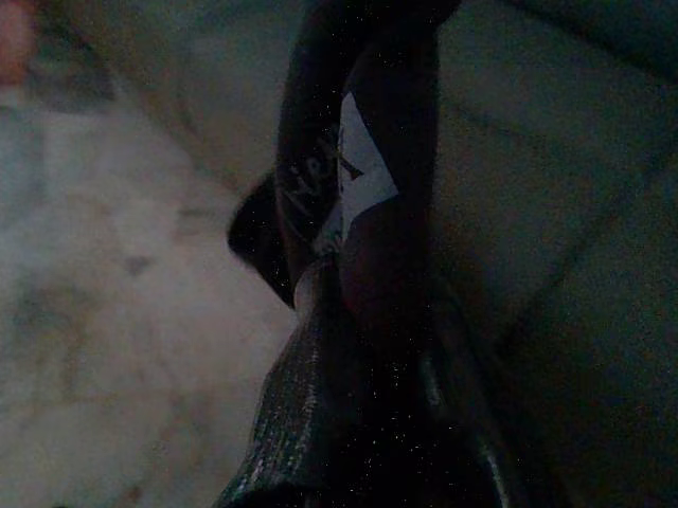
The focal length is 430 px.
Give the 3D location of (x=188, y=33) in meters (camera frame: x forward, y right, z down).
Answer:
(0.530, -0.187, -0.273)

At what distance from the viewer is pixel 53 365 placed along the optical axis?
69.8cm

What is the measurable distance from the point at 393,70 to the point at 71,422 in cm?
77.4

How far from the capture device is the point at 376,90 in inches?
2.42

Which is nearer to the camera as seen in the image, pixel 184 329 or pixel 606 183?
pixel 606 183

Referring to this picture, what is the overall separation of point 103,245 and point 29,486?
0.424 meters

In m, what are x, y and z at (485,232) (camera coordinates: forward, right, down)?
(0.365, 0.129, -0.015)

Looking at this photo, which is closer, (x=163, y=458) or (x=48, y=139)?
(x=163, y=458)

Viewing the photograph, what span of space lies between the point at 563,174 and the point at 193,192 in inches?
28.71

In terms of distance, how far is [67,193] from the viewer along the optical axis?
0.903 metres

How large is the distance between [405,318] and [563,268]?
0.324 m

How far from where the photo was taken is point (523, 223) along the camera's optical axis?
0.363m

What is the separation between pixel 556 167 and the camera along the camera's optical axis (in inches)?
16.18

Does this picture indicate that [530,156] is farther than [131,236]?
No

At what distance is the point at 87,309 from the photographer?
0.771 metres

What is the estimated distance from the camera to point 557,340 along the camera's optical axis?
1.050ft

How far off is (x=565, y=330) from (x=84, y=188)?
0.948m

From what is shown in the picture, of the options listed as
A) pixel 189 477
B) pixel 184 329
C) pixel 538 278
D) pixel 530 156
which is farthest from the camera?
pixel 184 329

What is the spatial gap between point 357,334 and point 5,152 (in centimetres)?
119.3

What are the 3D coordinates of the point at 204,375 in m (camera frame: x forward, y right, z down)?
(0.692, -0.216, 0.207)

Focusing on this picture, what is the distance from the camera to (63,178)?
0.921 meters

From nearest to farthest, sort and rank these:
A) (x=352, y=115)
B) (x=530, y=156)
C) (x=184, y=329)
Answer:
(x=352, y=115) → (x=530, y=156) → (x=184, y=329)

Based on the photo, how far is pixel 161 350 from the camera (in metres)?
0.717
